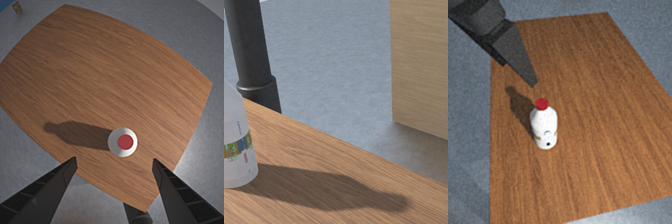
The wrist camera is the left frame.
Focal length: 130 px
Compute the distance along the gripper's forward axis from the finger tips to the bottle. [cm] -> 9.5
